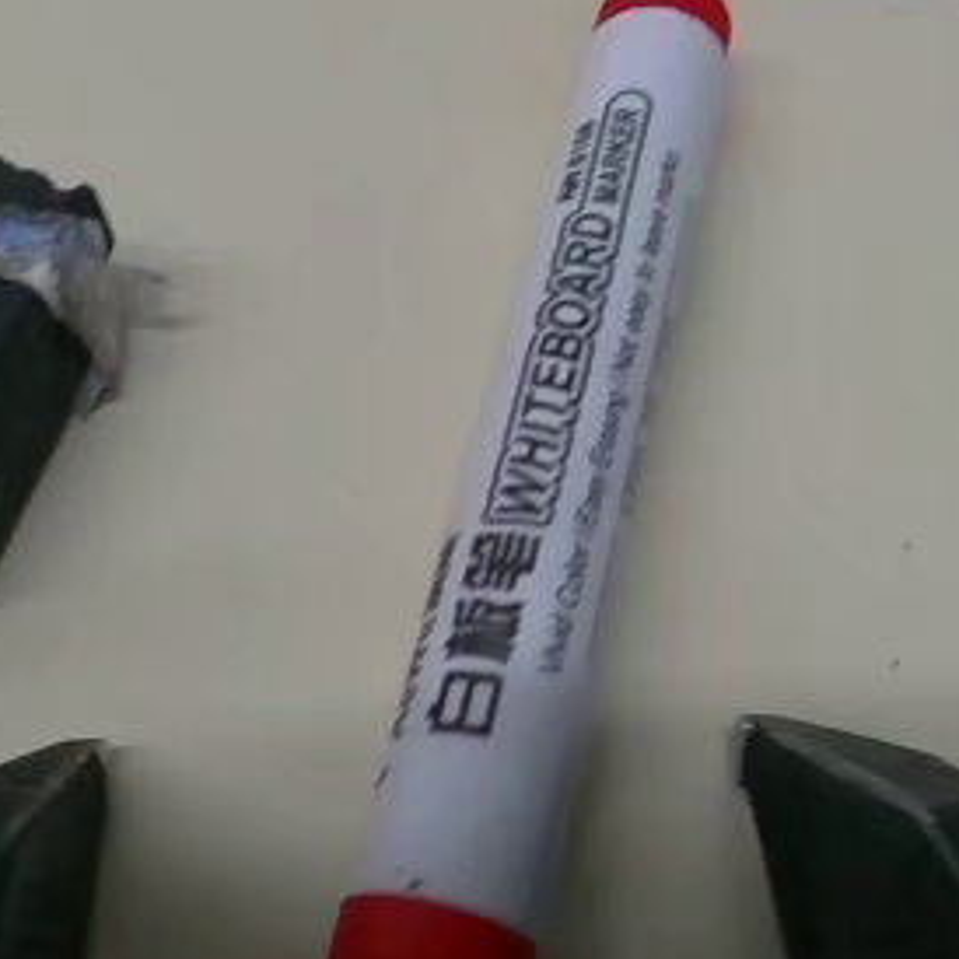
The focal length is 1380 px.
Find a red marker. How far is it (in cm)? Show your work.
Location: (505, 673)
Edges: (404, 699), (591, 744)
Size in the image = √((591 − 404)² + (744 − 699)²) = 192 px
True size ≈ 1.4 cm
Depth = focal length × true size ÷ size in the image = 1380 × 1.4 ÷ 192 = 10.1 cm
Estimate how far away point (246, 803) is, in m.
0.109
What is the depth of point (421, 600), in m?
0.117
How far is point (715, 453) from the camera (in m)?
0.126
